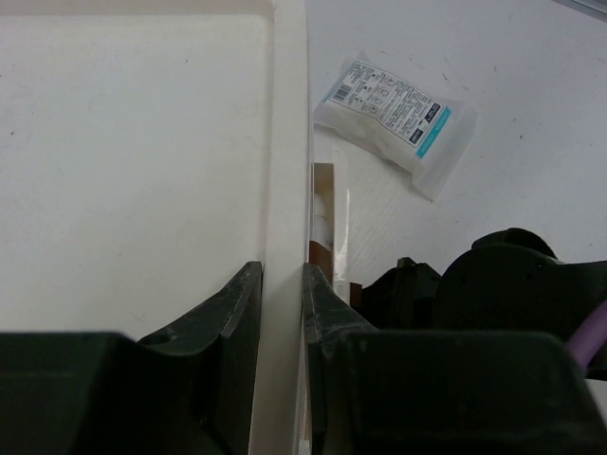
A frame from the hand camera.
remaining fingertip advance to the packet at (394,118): 248 mm
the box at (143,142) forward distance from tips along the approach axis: 54 mm
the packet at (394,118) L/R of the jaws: right
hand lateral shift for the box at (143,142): left 64 mm
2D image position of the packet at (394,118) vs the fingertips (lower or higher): higher
